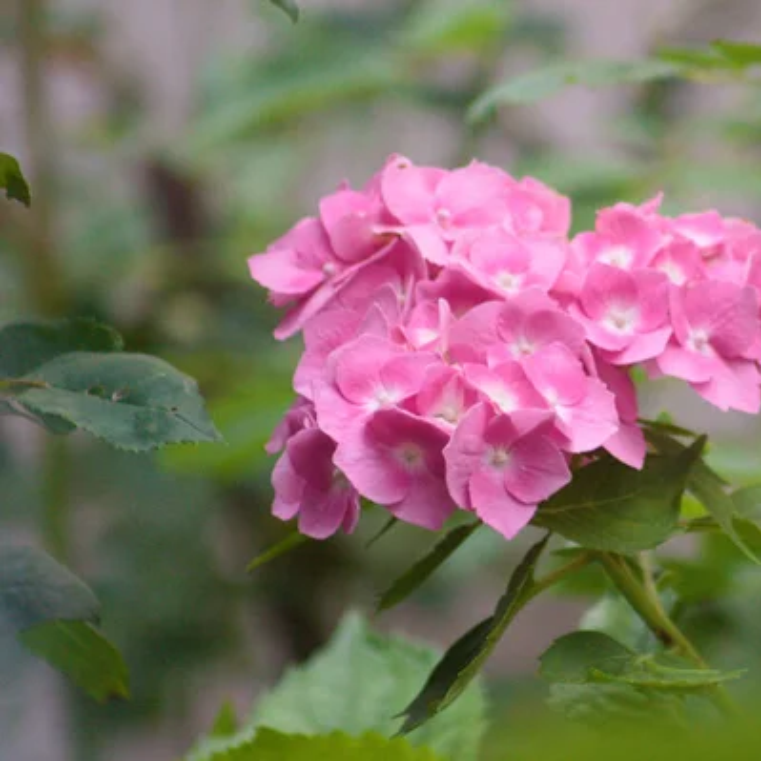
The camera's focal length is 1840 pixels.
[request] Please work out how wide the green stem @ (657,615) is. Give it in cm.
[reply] 0.6 cm
